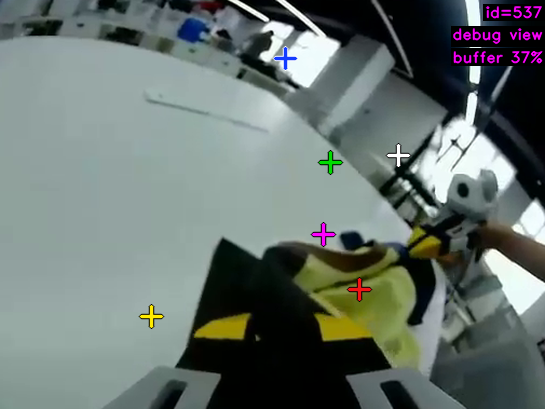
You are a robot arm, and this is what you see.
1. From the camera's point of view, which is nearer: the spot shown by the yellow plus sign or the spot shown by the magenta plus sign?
spot shown by the yellow plus sign
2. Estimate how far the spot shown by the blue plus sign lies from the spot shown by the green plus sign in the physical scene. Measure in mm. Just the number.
5264
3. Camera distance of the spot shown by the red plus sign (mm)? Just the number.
185
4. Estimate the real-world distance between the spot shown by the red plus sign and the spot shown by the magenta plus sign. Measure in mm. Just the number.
128
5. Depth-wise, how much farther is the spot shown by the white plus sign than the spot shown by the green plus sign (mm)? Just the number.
3153
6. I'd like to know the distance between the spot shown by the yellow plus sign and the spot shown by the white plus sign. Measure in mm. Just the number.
4571
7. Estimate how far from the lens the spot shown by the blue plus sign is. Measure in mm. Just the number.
4703
